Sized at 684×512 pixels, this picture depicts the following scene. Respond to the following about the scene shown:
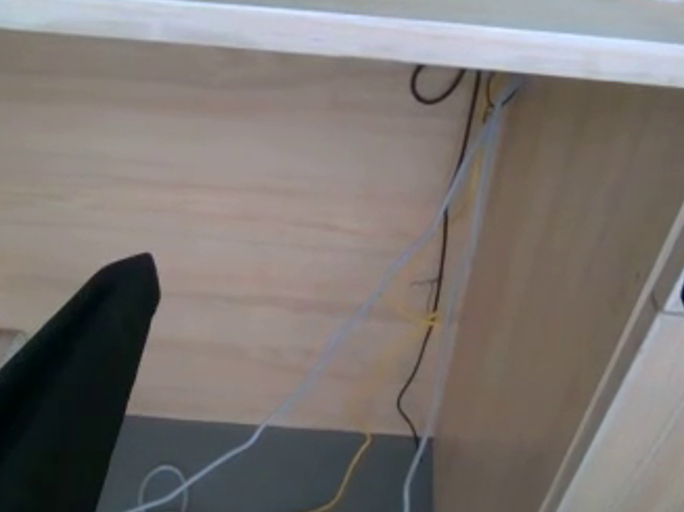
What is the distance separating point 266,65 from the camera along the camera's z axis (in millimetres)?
832

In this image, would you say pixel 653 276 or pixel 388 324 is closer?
pixel 653 276

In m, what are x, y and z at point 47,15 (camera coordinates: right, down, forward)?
(-0.119, -0.097, 0.293)

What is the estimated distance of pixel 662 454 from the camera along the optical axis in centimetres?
46.1

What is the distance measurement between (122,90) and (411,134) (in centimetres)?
35.4

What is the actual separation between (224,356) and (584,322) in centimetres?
76.1

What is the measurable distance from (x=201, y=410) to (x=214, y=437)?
5.4 cm

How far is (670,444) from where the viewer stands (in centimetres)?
45.3

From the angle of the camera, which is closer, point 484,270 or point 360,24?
point 360,24

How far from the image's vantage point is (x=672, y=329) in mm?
385

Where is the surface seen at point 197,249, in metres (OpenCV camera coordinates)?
(-0.202, -0.008, 1.004)

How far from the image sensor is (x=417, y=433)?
121.4cm

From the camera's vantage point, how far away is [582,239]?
0.50 m

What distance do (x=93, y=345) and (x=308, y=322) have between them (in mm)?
978

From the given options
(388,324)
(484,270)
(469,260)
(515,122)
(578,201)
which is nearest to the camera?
(578,201)

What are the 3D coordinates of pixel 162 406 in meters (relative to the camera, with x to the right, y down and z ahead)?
(-0.315, 0.267, 1.230)

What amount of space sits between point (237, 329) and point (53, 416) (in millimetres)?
1018

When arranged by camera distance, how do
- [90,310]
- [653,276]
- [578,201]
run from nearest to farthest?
[90,310] < [653,276] < [578,201]

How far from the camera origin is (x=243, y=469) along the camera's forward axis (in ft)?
3.85

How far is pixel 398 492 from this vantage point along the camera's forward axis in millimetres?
1139

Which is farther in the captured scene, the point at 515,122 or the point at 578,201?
the point at 515,122

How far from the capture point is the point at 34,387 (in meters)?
0.10

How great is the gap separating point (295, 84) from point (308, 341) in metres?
0.43
